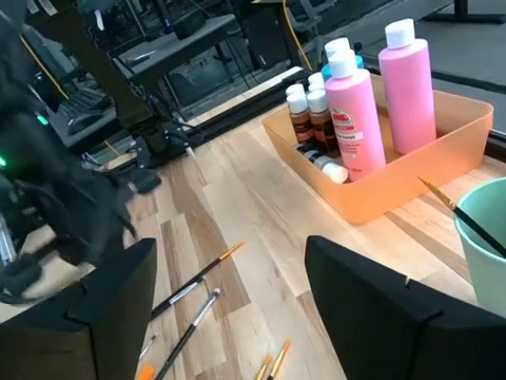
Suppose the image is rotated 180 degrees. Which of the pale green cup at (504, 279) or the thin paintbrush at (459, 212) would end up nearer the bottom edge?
the thin paintbrush

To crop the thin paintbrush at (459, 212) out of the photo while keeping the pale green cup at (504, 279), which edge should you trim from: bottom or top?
top

